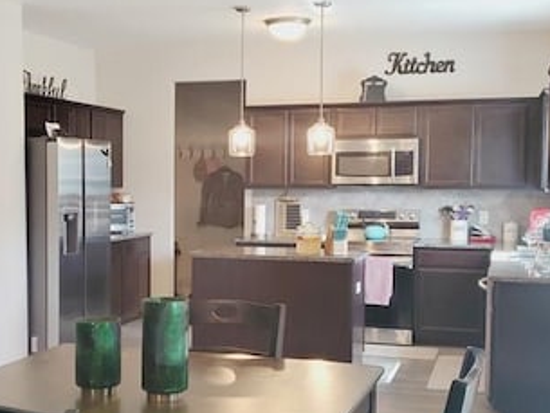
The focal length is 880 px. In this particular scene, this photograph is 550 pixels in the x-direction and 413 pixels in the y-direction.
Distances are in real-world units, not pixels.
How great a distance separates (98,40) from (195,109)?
168 cm

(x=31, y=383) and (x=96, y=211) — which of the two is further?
(x=96, y=211)

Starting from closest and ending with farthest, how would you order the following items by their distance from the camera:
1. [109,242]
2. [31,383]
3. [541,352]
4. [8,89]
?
[31,383] → [541,352] → [8,89] → [109,242]

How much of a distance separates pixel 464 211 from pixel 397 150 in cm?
78

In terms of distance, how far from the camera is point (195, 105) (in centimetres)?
952

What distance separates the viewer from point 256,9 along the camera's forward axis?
262 inches

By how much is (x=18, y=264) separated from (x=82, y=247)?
577 millimetres

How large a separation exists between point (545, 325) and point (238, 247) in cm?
270

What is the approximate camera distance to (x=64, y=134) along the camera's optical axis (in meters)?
7.18

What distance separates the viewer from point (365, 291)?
23.6 feet

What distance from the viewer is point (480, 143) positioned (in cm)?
768

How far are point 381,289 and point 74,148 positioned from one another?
274cm

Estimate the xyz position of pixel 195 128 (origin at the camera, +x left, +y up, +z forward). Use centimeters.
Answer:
(86, 83, 952)

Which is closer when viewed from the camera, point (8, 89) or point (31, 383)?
point (31, 383)

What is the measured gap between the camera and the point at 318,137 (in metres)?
6.78

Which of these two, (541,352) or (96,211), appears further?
(96,211)

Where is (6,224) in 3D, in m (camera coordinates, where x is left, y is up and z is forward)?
(1.88, -0.12, 6.04)

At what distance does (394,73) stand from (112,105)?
8.96 feet

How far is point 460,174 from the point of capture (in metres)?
7.74

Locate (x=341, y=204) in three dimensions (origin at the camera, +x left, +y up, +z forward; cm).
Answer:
(-61, 1, 836)

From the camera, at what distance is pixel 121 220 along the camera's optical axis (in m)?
7.94

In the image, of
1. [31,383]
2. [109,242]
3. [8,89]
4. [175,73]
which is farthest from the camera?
[175,73]

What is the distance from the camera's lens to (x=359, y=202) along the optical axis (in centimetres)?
831
